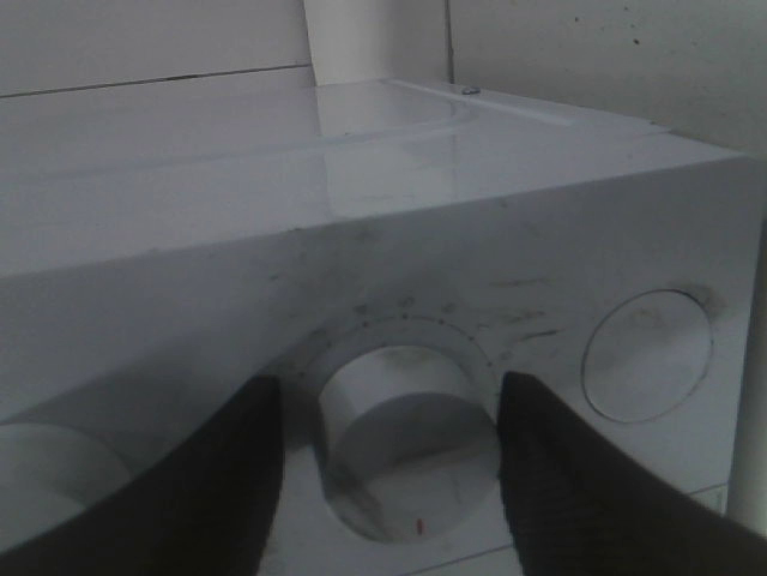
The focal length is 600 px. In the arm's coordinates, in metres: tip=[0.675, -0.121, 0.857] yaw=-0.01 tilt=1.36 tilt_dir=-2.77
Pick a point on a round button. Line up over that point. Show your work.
Round button: at (648, 353)
Going straight down, the gripper lands at: (384, 420)
Offset right in the picture ≈ -0.010 m (measured in the arm's xy plane; from this camera angle, the point appears right of the landing spot)
Offset up in the picture ≈ -0.008 m (measured in the arm's xy plane; from this camera angle, the point appears above the landing spot)
Picture right, in the arm's axes = (cos(yaw), sin(yaw)) = (cos(-0.01), sin(-0.01)) = (1.000, -0.010)
Picture up, in the arm's axes = (-sin(yaw), cos(yaw)) = (0.010, 1.000)
Move = offset right × picture right + offset up × picture up = -0.010 × (1.000, -0.010) + (-0.008) × (0.010, 1.000) = (-0.010, -0.008) m
New position = tip + move = (0.675, -0.121) + (-0.010, -0.008) = (0.665, -0.129) m
Length of the move = √((-0.010)² + (-0.008)²) = 0.013 m
Lined up before moving (within 0.02 m)? 0.013 < 0.02, so yes
